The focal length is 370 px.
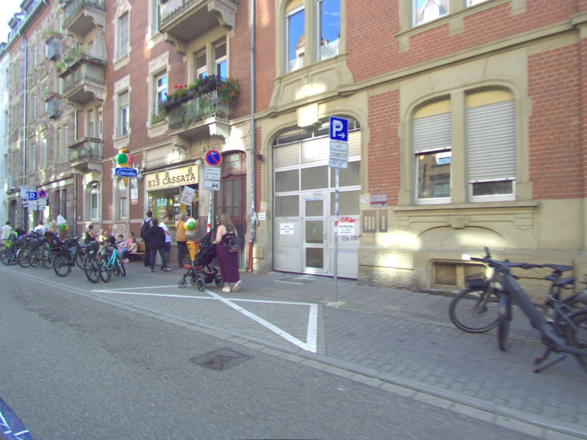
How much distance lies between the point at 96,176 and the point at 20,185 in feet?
43.3

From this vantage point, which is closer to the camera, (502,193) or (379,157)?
(502,193)

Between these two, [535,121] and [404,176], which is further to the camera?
[404,176]

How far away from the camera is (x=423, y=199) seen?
7.67 meters

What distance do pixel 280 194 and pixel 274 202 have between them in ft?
1.04

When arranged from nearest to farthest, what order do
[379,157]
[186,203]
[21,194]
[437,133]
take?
[437,133] → [379,157] → [186,203] → [21,194]

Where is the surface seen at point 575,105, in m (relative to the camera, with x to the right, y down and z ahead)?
(4.47, -1.77, 5.96)

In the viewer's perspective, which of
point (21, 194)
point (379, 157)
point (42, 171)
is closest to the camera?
point (379, 157)

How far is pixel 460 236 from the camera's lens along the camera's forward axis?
702 centimetres

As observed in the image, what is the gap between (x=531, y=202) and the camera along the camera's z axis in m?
6.22

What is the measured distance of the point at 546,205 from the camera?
241 inches

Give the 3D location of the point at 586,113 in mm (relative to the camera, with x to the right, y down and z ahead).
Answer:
(4507, -1590, 5774)

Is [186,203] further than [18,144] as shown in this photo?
No

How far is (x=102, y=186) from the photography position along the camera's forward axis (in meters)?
17.3

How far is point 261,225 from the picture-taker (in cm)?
1032

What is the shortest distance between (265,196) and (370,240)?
3.44 meters

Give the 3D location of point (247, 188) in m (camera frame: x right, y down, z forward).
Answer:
(-1.34, -0.90, 10.67)

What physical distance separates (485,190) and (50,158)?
23987 millimetres

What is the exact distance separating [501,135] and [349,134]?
2726mm

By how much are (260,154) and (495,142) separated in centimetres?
573

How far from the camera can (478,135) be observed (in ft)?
22.9

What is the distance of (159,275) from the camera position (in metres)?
10.6

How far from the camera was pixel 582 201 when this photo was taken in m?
5.84
